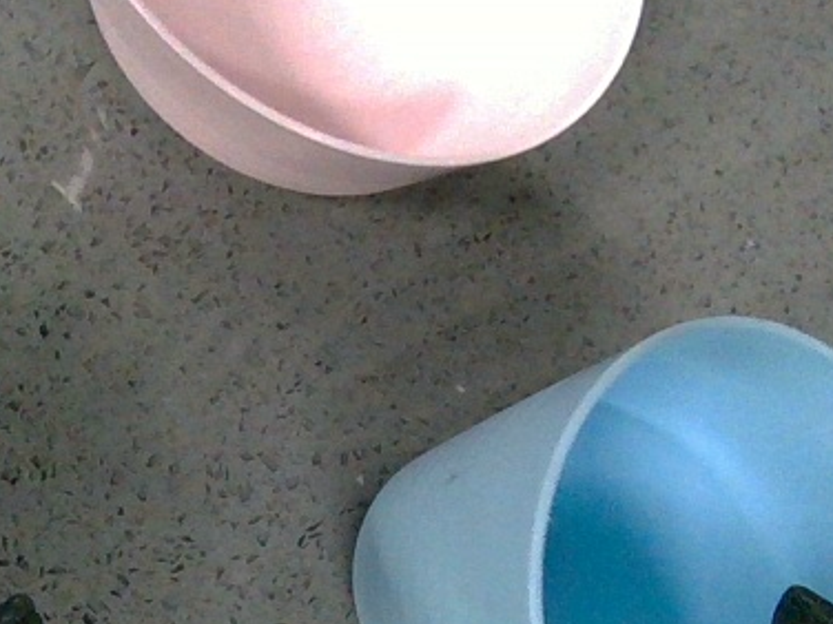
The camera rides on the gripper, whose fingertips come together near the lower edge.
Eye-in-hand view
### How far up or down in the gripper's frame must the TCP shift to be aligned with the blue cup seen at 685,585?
Down by 37 mm.

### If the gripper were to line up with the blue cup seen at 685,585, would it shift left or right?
Right.

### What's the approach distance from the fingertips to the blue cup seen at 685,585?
48 mm.

